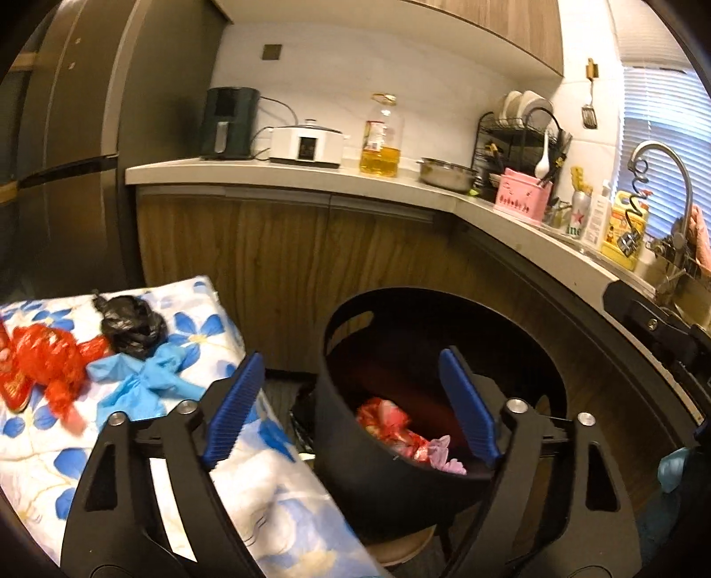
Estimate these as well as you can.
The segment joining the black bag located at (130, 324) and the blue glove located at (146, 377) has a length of 64mm.
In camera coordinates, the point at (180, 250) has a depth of 696mm.
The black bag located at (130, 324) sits 204mm from the camera.
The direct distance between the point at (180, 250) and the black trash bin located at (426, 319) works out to 733mm.
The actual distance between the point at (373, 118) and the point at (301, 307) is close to 743mm.
